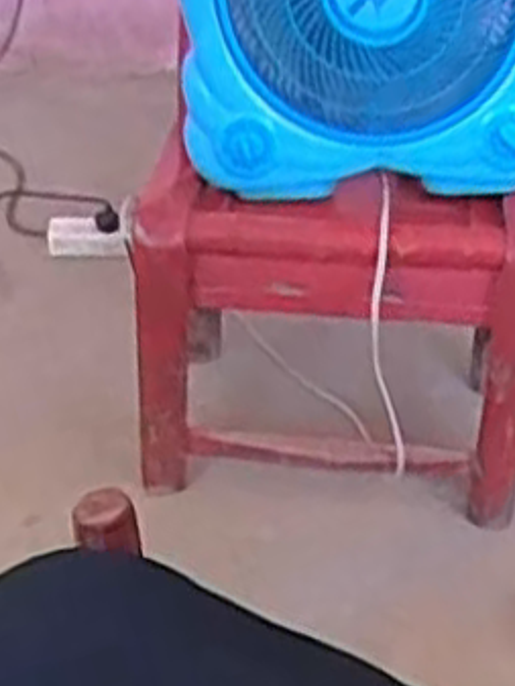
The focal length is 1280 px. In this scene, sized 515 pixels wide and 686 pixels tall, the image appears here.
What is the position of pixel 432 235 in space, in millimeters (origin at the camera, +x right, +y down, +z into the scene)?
(161, -99, 1176)

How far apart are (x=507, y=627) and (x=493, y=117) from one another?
474 mm

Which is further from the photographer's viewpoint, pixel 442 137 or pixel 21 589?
pixel 442 137

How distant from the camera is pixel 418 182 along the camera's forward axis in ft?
4.010

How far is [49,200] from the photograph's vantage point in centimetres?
182.3

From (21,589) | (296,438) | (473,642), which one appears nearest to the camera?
(21,589)

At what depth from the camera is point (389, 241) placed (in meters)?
1.169

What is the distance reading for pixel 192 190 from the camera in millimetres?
1245

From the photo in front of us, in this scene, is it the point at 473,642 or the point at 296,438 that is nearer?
the point at 473,642

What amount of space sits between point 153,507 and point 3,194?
0.703 meters

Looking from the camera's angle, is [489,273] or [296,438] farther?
[296,438]

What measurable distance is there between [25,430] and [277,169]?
0.411 metres

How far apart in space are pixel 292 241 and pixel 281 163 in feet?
0.289

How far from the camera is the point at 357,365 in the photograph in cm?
140.8

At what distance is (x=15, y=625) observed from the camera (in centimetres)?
49.1

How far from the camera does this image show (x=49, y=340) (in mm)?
1530

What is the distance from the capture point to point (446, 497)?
1280mm

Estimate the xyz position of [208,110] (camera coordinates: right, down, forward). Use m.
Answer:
(-0.045, -0.223, 1.273)

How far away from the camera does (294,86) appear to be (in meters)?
1.210

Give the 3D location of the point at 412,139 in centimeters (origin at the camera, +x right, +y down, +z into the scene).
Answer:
(14.3, -18.7, 119.2)

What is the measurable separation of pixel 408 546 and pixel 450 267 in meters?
0.282

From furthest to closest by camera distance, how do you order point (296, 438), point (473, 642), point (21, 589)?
point (296, 438) > point (473, 642) > point (21, 589)

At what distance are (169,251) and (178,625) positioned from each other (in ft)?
2.489
